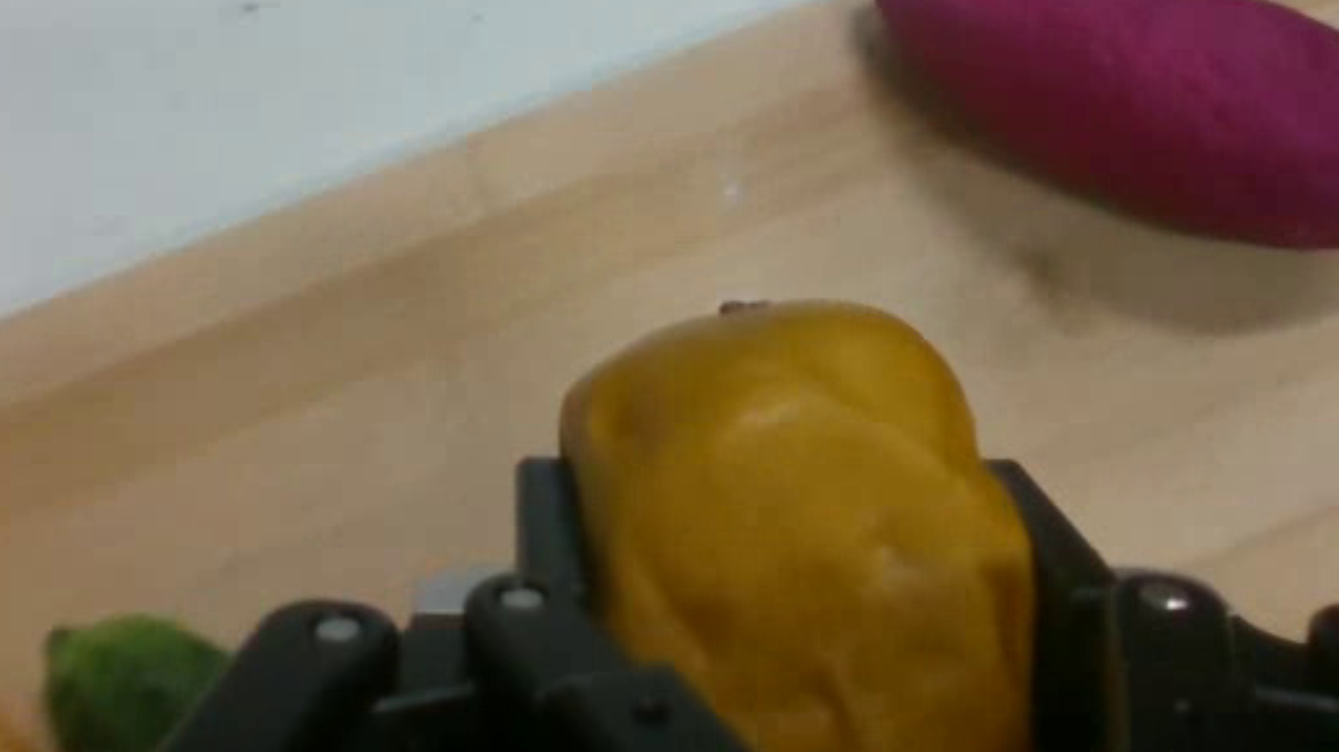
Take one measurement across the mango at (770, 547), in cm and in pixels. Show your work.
Actual size ≈ 4.2 cm
Edge pixels: (593, 557), (1026, 535)
Size in pixels = √((1026 - 593)² + (557 - 535)²) = 434 px
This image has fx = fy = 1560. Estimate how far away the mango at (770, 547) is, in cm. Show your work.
Distance from the camera = focal length · actual size / size in pixels = 1560 · 4.2 / 434 = 15.1 cm
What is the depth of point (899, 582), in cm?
14.5
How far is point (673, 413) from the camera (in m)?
0.16
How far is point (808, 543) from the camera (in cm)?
14.7
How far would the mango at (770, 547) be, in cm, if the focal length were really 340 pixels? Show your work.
Distance from the camera = focal length · actual size / size in pixels = 340 · 4.2 / 434 = 3.3 cm
